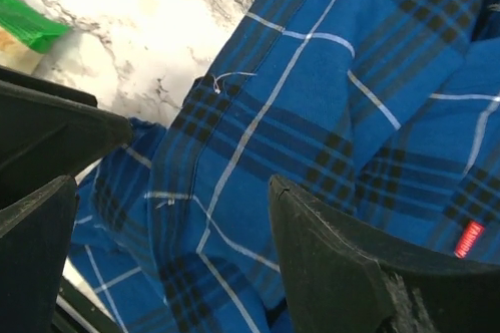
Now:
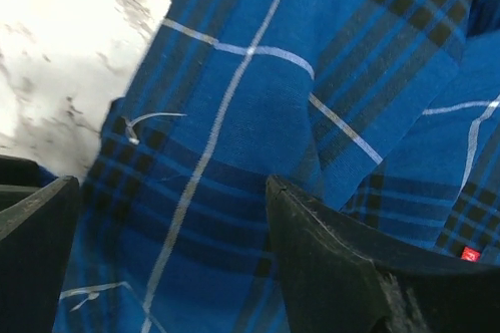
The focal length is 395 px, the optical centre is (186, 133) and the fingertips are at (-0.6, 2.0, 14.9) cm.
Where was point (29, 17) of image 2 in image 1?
[137, 15]
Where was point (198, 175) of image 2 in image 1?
[261, 115]
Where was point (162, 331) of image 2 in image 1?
[219, 231]
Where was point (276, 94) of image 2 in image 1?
[324, 64]
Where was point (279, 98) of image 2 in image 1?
[327, 67]
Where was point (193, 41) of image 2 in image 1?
[267, 28]
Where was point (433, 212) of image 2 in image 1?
[443, 181]
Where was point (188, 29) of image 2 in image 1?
[264, 20]
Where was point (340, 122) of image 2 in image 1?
[369, 94]
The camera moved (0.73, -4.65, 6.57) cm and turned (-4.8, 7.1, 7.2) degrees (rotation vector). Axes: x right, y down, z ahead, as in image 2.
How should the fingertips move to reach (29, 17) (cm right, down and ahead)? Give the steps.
Same point in image 1: (137, 15)
Lens distortion: small
With the camera's turn undone = (137, 15) rotated by (4.8, -7.1, -7.2) degrees = (67, -15)
Disparity in x = 67 - 29 = 38 px
Pixels from centre = 67 - 186 = -119 px
Depth = (focal length · move right - pixels from centre · move ahead) / disparity = (395 · 0.73 - (-119) · 6.57) / 38 = (288.35 - (-781.83)) / 38 = 1070.18 / 38 = 28.2 cm
Right of the camera = (x - centre x) · depth / focal length = (29 - 186) · 28.2 / 395 = -11.2 cm
Down from the camera = (y - centre y) · depth / focal length = (17 - 133) · 28.2 / 395 = -8.3 cm
From the fingertips = (right, down, depth) - fingertips = (-11.2, -8.3, 28.2) - (-0.6, 2.0, 14.9) = (-10.6, -10.3, 13.3) cm
Between the fingers? no
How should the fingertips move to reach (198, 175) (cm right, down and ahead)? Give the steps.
Same point in image 1: (261, 115)
Lens distortion: small
With the camera's turn undone = (261, 115) rotated by (4.8, -7.1, -7.2) degrees = (207, 76)
Disparity in y = 76 - 175 = -99 px
Pixels from centre = 76 - 133 = -57 px
Depth = (focal length · move down - pixels from centre · move ahead) / disparity = (395 · (-4.65) - (-57) · 6.57) / (-99) = (-1836.75 - (-374.49)) / (-99) = -1462.26 / (-99) = 14.8 cm
Right of the camera = (x - centre x) · depth / focal length = (198 - 186) · 14.8 / 395 = 0.4 cm
Down from the camera = (y - centre y) · depth / focal length = (175 - 133) · 14.8 / 395 = 1.6 cm
From the fingertips = (right, down, depth) - fingertips = (0.4, 1.6, 14.8) - (-0.6, 2.0, 14.9) = (1.0, -0.4, -0.1) cm
Between the fingers? yes
